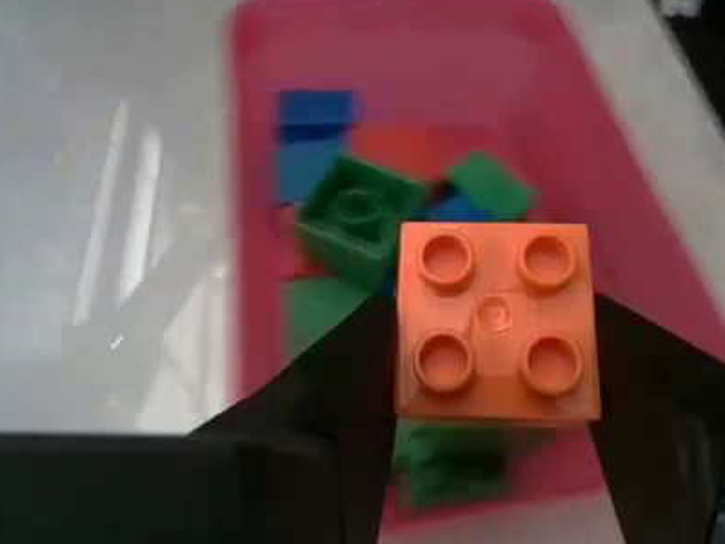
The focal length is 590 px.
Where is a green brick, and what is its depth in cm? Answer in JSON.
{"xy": [357, 210], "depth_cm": 19.9}
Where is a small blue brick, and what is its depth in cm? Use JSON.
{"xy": [315, 113], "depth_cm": 23.6}
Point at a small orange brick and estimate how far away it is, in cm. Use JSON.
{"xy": [496, 326], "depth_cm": 9.4}
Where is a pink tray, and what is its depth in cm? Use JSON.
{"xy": [460, 64], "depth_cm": 26.4}
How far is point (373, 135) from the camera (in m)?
0.260
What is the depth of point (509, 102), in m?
0.274
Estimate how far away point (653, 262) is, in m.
0.204
